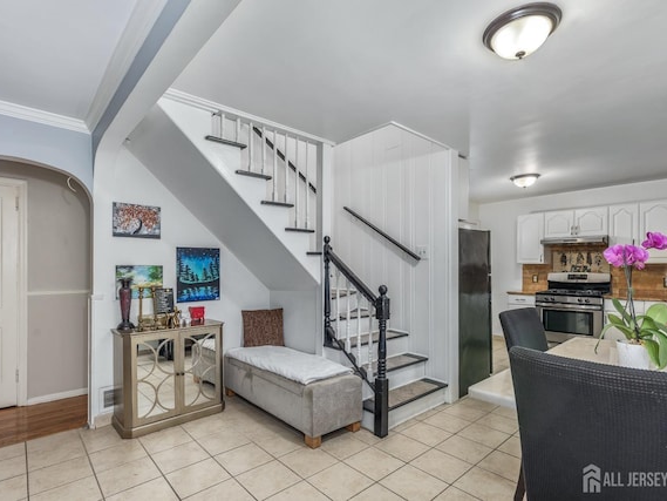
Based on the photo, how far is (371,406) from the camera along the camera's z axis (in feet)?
9.59

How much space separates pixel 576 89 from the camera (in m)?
2.44

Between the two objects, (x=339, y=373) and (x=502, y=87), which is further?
(x=339, y=373)

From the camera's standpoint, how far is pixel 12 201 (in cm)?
339

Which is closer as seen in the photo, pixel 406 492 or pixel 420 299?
pixel 406 492

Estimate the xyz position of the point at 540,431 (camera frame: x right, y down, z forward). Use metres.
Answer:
(0.61, 0.53, 1.08)

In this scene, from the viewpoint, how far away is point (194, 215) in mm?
3611

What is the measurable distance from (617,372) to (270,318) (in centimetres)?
324

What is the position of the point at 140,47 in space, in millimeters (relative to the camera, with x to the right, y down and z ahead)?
(-954, -1000, 1804)

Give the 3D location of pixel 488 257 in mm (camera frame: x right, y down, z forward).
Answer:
(1699, 78, 4027)

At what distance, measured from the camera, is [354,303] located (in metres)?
4.06

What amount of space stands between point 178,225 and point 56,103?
133 cm

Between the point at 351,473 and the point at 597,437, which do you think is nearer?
the point at 597,437

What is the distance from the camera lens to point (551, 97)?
8.44 ft

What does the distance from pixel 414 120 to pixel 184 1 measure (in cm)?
200

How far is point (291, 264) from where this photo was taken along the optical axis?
128 inches

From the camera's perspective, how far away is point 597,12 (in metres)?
1.66

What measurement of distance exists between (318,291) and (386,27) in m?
2.16

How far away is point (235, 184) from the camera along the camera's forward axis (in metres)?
2.74

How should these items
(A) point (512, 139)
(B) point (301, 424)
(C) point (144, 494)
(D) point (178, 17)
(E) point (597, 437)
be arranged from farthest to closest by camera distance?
1. (A) point (512, 139)
2. (B) point (301, 424)
3. (C) point (144, 494)
4. (D) point (178, 17)
5. (E) point (597, 437)

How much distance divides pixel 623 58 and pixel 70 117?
3.71 m

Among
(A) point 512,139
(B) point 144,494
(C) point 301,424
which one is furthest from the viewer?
(A) point 512,139

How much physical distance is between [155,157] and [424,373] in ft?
10.6
